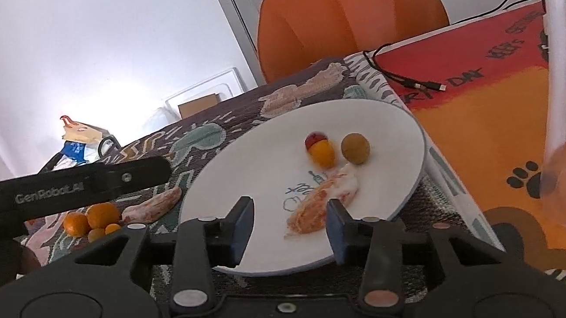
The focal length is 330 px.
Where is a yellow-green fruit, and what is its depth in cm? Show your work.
Pixel: (355, 148)
Edge pixels: (344, 137), (367, 160)
Apparent size = sqrt((367 - 344)^2 + (160 - 137)^2) = 33 px
True size: about 2.8 cm
Distance = focal length * true size / apparent size = 330 * 2.8 / 33 = 28.0 cm
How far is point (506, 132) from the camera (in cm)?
24.4
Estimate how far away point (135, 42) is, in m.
1.67
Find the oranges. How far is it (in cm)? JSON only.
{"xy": [102, 214], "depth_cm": 33.8}
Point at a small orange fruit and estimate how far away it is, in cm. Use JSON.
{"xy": [321, 153], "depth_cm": 28.3}
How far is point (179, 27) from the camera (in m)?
1.66
